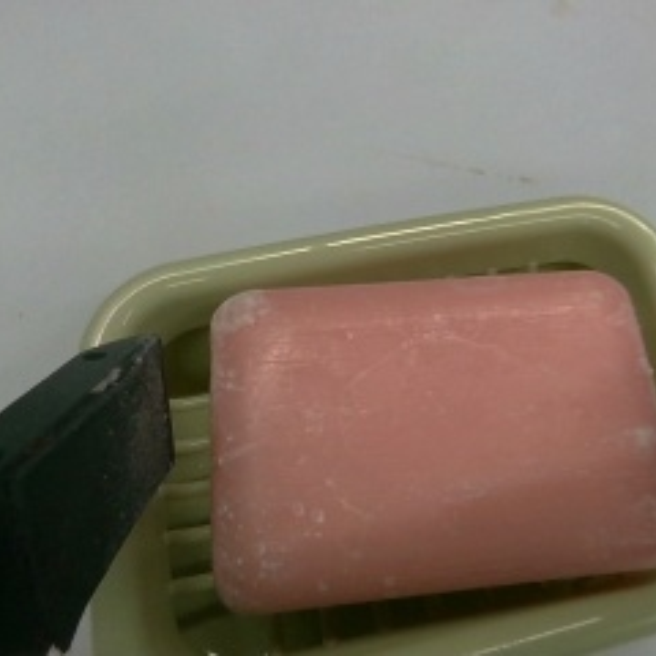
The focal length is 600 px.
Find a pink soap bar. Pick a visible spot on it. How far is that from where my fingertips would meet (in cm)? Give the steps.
Where the fingertips would meet: at (428, 367), depth: about 11.4 cm
Pink soap bar: at (444, 455), depth: about 9.3 cm
Forward = object depth - fingertip depth = 9.3 - 11.4 = -2.1 cm
Right of the fingertips: about 0.1 cm
Down from the fingertips: about 1.2 cm
Total distance = sqrt(forward^2 + right^2 + down^2) = sqrt((-2.1)^2 + 0.1^2 + 1.2^2) = 2.4 cm
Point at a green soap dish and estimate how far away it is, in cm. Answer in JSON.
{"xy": [162, 616], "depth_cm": 9.4}
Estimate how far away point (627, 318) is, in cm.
10.4
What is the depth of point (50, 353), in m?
0.141
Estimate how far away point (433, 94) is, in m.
0.176
